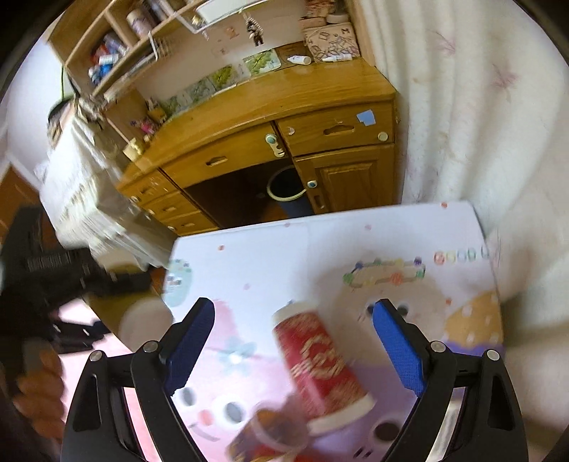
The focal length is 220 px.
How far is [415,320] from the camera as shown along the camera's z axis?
0.20 meters

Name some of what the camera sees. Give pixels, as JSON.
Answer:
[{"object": "dark bin", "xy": [286, 192]}, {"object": "red patterned cup", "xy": [316, 362]}]
